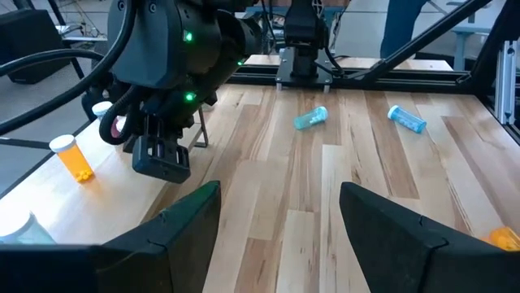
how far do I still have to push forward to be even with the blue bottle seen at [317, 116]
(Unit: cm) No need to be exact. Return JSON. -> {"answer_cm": 38}
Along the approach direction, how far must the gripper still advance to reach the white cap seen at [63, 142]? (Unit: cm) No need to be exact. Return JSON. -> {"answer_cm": 20}
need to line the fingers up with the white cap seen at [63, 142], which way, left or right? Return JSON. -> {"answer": "left"}
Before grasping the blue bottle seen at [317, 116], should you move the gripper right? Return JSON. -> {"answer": true}
